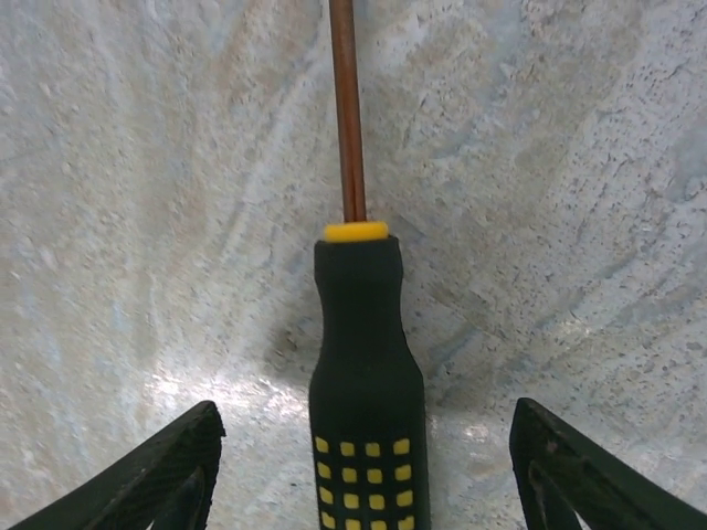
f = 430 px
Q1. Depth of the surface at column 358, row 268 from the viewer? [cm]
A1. 8.6 cm

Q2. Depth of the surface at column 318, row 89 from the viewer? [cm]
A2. 9.7 cm

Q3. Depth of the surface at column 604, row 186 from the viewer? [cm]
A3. 9.2 cm

